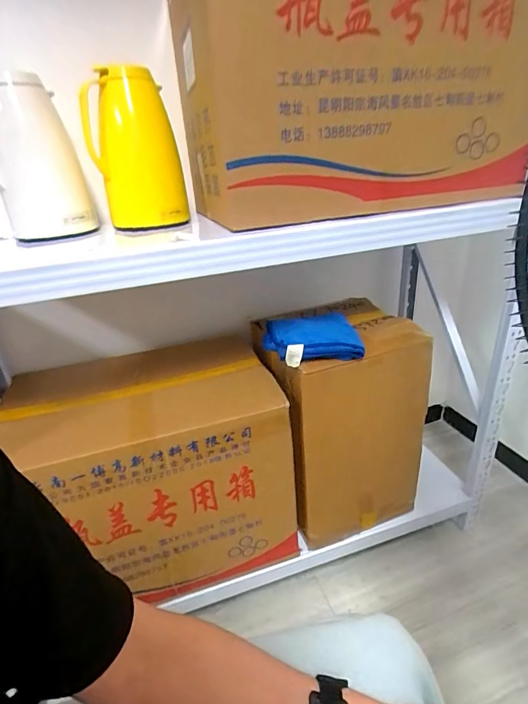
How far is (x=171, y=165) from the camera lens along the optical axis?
0.746 metres

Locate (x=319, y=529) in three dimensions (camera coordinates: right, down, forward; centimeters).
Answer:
(13.1, 42.2, 91.9)

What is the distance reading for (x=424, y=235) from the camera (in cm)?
67.1

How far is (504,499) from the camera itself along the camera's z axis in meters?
1.187

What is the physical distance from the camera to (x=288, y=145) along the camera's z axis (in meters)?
0.607

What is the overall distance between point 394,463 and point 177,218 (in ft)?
2.450

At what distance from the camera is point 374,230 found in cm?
64.4

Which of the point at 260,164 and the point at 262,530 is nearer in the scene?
the point at 260,164

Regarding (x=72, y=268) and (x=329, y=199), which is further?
(x=329, y=199)

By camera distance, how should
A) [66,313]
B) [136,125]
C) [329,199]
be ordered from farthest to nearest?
[66,313] > [136,125] > [329,199]

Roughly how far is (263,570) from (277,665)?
629mm

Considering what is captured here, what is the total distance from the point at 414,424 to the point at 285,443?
0.346 meters

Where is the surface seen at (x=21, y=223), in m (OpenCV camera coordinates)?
(-0.453, -0.241, 0.724)

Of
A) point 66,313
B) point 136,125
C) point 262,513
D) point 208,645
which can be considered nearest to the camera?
point 208,645

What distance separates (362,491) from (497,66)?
0.862 m

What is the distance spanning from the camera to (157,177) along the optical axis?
0.752 m

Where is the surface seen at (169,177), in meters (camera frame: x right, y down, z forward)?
(-0.182, -0.336, 0.746)

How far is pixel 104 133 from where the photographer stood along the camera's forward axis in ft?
2.474

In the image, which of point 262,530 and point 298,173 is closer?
point 298,173

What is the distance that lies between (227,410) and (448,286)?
92.7cm

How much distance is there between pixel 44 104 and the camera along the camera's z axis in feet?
2.305

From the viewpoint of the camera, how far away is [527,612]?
3.123 feet

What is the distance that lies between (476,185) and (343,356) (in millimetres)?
389
